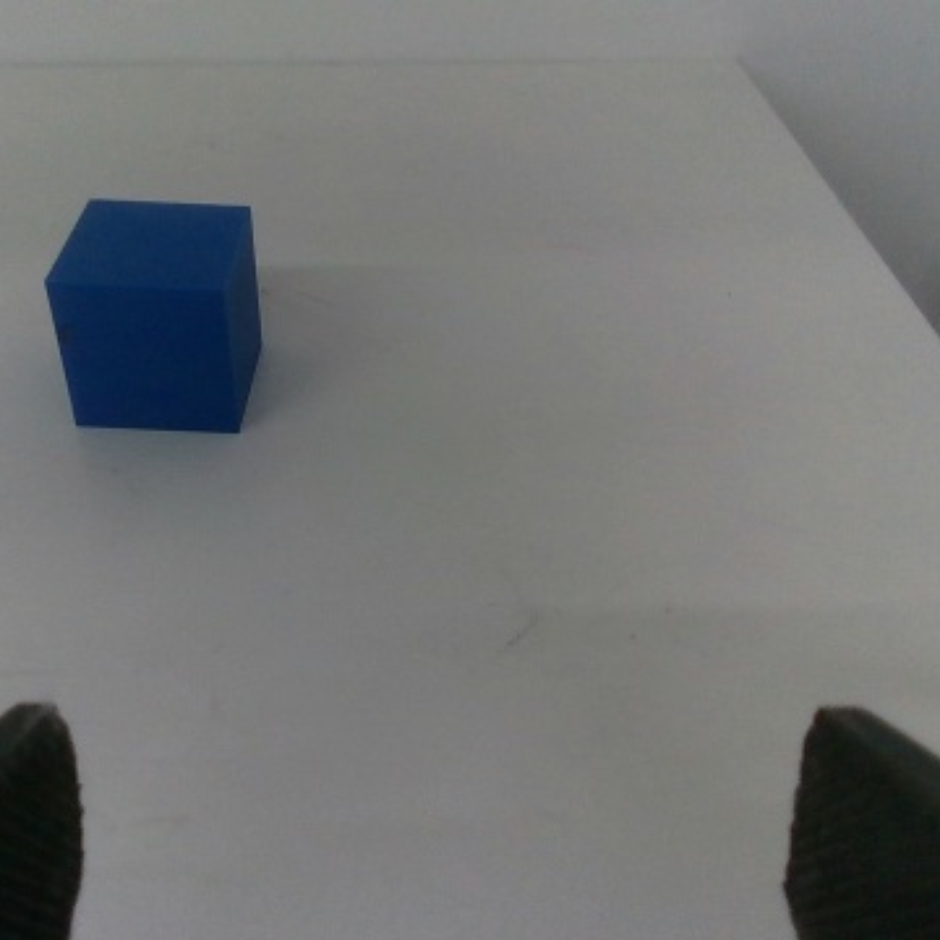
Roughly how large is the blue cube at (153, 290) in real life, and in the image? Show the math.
Real span ≈ 7.0 cm
Edges: (147, 429), (157, 205)
Span in pixels = √((157 - 147)² + (429 - 205)²) = 224 px
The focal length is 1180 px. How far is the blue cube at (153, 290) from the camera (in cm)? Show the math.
Depth = focal length · real span / span in pixels = 1180 · 7.0 / 224 = 36.9 cm
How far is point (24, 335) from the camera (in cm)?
41.2
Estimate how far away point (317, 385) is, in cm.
38.7
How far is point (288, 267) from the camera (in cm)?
44.8
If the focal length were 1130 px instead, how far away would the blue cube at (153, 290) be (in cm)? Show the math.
Depth = focal length · real span / span in pixels = 1130 · 7.0 / 224 = 35.3 cm
